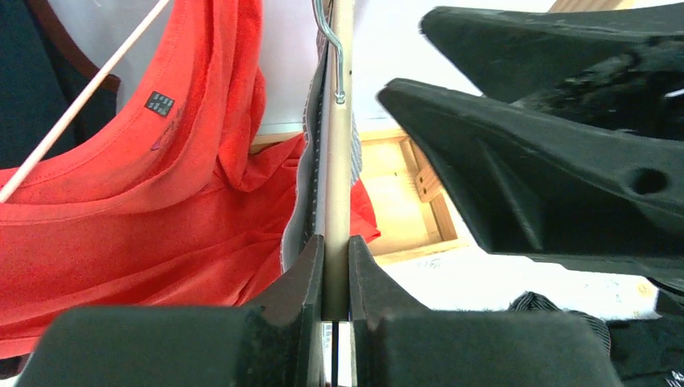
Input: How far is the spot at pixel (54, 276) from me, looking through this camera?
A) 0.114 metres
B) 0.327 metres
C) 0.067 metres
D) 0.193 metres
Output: D
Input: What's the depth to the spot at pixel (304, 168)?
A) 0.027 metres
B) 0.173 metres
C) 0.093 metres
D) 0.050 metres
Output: B
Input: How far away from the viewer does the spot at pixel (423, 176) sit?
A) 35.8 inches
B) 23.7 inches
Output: B
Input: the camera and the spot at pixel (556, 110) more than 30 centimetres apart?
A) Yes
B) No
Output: B
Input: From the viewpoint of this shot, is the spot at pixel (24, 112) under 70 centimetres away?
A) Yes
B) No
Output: A
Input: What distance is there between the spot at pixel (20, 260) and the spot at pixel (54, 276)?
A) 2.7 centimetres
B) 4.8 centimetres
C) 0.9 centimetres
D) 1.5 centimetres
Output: A
